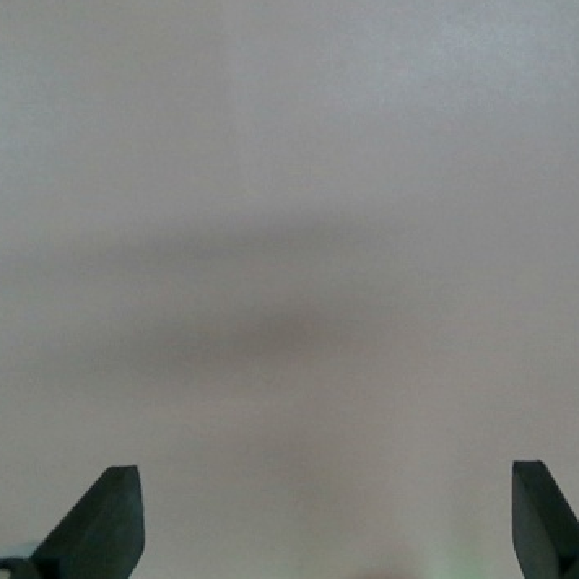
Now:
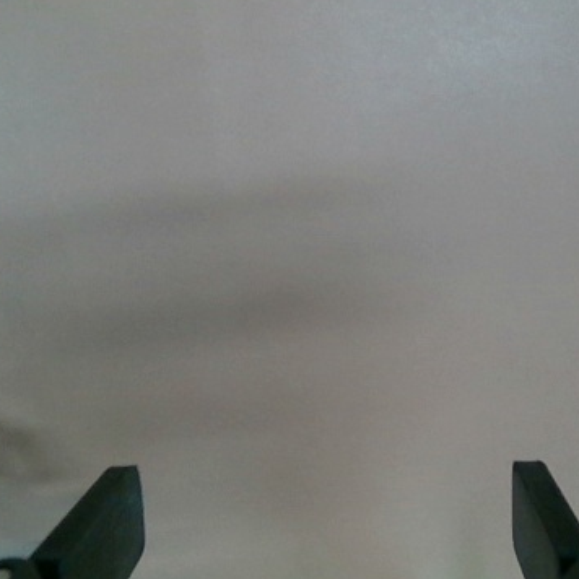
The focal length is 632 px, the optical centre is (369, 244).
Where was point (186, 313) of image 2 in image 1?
[202, 277]
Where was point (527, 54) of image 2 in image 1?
[523, 38]
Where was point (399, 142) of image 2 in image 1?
[403, 118]
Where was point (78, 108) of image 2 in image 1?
[108, 82]
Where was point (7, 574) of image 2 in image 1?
on the gripper
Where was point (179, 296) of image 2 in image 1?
[196, 261]
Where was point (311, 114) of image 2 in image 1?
[323, 91]
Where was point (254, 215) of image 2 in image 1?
[268, 185]
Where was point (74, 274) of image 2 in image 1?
[98, 238]
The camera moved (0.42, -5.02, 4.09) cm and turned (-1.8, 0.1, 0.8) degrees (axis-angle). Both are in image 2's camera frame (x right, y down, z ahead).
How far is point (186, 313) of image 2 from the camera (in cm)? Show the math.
Match in image 1: (202, 277)
Lens distortion: small
Corrected for the turn = (202, 277) rotated by (1.8, -0.1, -0.8) degrees = (201, 259)
Shift in y = 259 - 313 = -54 px
Pixels from centre = 259 - 244 = 15 px
Depth = (focal length × move down - pixels from centre × move ahead) / shift = (632 × (-5.02) - 15 × 4.09) / (-54) = (-3172.64 - 61.35) / (-54) = -3233.99 / (-54) = 59.9 cm
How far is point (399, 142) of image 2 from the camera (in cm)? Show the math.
Match in image 1: (403, 118)
Lens distortion: small
Corrected for the turn = (403, 118) rotated by (1.8, -0.1, -0.8) degrees = (400, 97)
Shift in y = 97 - 142 = -45 px
Pixels from centre = 97 - 244 = -147 px
Depth = (focal length × move down - pixels from centre × move ahead) / shift = (632 × (-5.02) - (-147) × 4.09) / (-45) = (-3172.64 - (-601.23)) / (-45) = -2571.41 / (-45) = 57.1 cm
